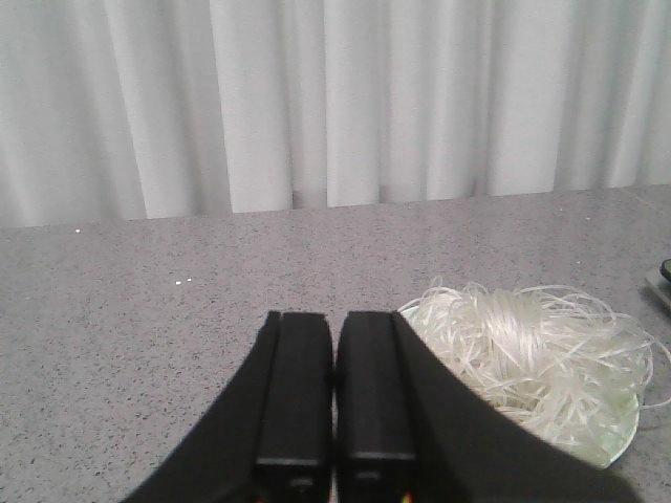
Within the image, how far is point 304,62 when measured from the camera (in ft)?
2.153

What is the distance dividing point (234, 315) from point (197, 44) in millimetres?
353

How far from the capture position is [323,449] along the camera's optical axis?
7.4cm

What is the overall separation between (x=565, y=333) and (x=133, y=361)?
12.88 inches

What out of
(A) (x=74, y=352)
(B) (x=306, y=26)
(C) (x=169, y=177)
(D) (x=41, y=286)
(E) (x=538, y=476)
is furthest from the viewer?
(C) (x=169, y=177)

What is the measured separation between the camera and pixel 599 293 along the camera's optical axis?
48.3 centimetres

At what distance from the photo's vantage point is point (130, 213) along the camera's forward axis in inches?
28.63

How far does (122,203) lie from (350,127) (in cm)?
33.8

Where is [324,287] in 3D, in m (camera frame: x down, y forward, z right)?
(0.059, 0.512, -0.012)

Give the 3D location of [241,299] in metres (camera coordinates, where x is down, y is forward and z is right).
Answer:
(0.069, 0.501, -0.092)

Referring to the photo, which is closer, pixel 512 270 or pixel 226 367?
pixel 226 367

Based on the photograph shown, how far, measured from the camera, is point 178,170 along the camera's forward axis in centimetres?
68.3

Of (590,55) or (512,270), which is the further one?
(590,55)

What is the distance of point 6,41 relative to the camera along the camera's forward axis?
0.605m

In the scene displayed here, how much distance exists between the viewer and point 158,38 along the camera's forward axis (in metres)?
0.615

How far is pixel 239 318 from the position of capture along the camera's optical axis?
1.546 feet

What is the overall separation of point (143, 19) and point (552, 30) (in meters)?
0.488

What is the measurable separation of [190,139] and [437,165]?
1.094ft

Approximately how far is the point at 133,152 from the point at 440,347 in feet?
1.695

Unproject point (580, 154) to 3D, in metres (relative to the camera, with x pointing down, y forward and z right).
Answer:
(-0.104, 0.732, 0.345)

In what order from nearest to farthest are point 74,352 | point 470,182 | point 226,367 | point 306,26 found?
point 226,367 < point 74,352 < point 306,26 < point 470,182

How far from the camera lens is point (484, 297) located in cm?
34.6

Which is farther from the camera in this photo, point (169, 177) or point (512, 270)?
point (169, 177)
